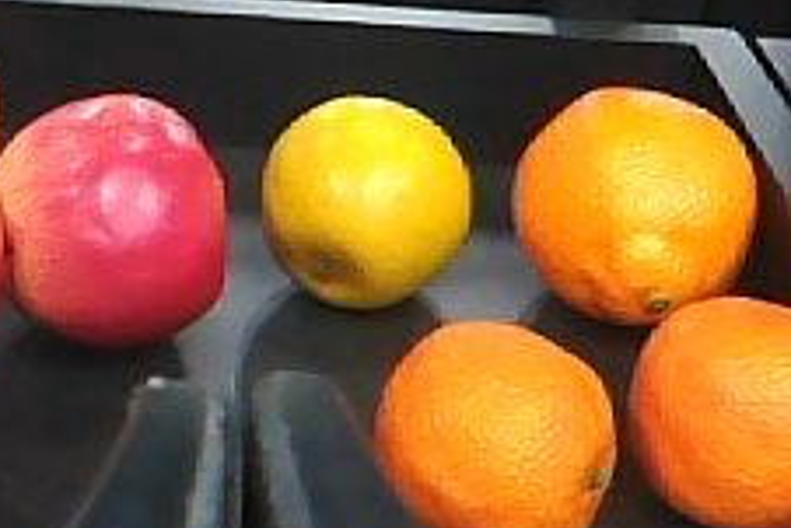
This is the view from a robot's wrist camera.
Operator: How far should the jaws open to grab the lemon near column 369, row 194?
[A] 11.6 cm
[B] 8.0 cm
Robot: B
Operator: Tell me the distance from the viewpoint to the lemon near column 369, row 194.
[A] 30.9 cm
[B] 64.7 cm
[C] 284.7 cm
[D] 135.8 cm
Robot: B
